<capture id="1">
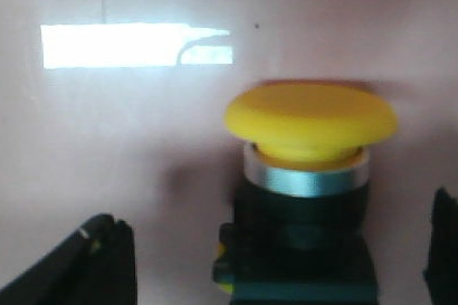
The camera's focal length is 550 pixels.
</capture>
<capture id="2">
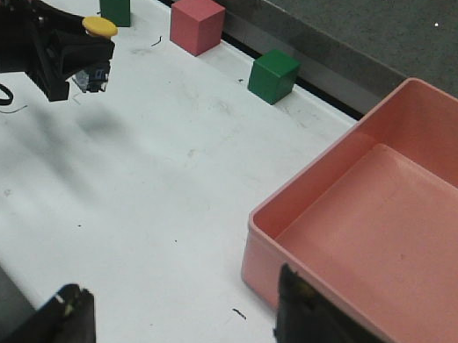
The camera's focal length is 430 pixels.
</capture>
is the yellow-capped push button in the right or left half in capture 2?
Left

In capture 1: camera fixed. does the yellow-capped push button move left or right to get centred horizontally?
Left

